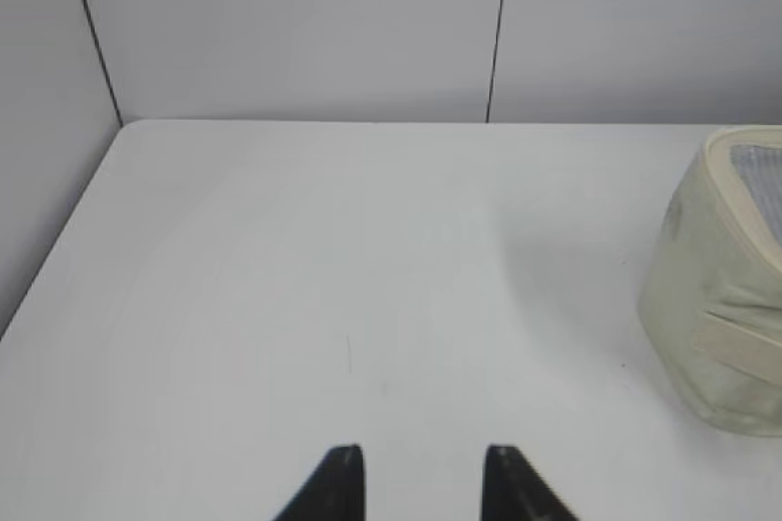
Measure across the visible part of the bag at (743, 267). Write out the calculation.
True size ≈ 19.5 cm
Opposite edges: (743, 127), (743, 433)
Apparent size = 433 − 127 = 306 px
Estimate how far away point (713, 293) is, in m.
0.396
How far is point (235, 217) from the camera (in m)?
0.592
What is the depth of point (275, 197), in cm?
61.5
